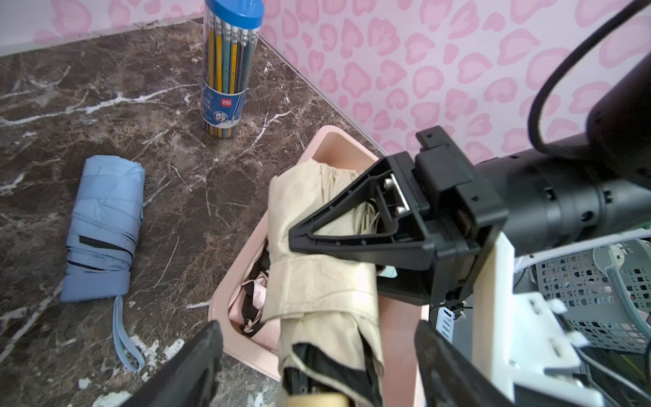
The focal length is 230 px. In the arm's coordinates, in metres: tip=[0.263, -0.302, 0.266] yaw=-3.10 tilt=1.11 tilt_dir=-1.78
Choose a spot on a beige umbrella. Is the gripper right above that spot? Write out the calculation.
Beige umbrella: pixel (317, 281)
Going straight down, the gripper lands at: (305, 334)
Gap right in the image ≈ 0.006 m
Gap up in the image ≈ 0.023 m
Image right, in the arm's axes = (cos(yaw), sin(yaw)) = (cos(-3.10), sin(-3.10)) = (-0.999, -0.042)
Image up, in the arm's axes = (-sin(yaw), cos(yaw)) = (0.042, -0.999)
Move = gap right × image right + gap up × image up = 0.006 × (-0.999, -0.042) + 0.023 × (0.042, -0.999) = (-0.005, -0.023) m
New position = tip + move = (0.263, -0.302) + (-0.005, -0.023) = (0.258, -0.325) m
Distance to move = √((-0.005)² + (-0.023)²) = 0.024 m
Lined up (within 0.02 m)? 0.024 ≥ 0.02, so no
